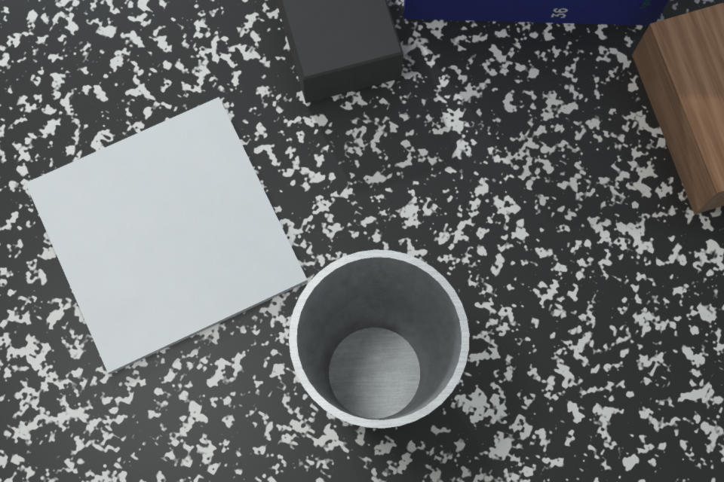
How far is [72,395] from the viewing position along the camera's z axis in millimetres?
559

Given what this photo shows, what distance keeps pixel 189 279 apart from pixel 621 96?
23.2cm

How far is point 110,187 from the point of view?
0.578 metres

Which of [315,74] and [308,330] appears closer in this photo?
[308,330]

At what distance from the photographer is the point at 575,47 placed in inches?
23.75

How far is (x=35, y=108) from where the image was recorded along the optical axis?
1.946 feet

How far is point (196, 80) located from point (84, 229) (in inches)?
3.69

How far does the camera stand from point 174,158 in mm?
582

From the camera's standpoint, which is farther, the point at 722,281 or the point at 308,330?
the point at 722,281

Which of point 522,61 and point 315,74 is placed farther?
point 522,61

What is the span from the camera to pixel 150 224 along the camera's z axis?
0.574 metres

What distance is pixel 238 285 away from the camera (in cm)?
56.7

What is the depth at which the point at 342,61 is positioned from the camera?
0.565 metres

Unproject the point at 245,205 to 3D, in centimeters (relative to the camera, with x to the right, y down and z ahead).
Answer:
(-5.6, -1.7, 57.7)

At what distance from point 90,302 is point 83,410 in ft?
0.167

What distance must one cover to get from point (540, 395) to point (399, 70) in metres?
0.172

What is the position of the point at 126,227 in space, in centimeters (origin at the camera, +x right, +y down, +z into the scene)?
(-11.3, -0.6, 57.3)
